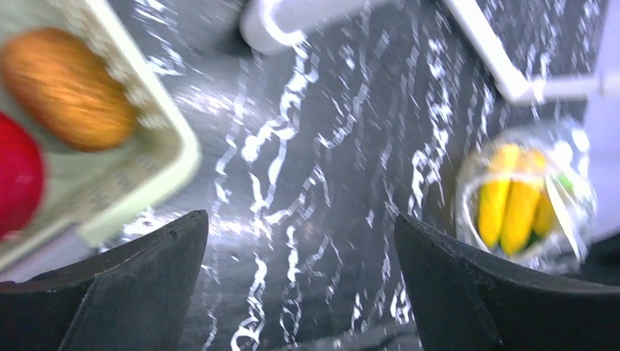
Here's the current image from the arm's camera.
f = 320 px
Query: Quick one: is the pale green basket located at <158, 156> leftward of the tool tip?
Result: yes
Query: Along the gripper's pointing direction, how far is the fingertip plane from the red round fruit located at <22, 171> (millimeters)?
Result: About 10 mm.
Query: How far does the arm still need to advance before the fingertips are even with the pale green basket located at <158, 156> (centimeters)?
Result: 3.7 cm along the approach axis.
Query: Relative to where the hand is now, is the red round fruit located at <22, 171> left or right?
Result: Left.
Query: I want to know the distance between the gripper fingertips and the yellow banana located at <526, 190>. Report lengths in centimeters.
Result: Roughly 40.1 cm.
